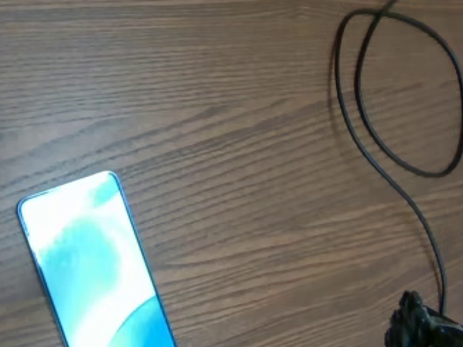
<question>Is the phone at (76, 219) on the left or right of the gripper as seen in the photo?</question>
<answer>left</answer>
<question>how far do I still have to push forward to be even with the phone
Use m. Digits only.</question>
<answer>0.202</answer>
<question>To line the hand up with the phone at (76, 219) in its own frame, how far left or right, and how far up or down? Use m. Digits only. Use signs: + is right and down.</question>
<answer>-0.077, 0.106</answer>
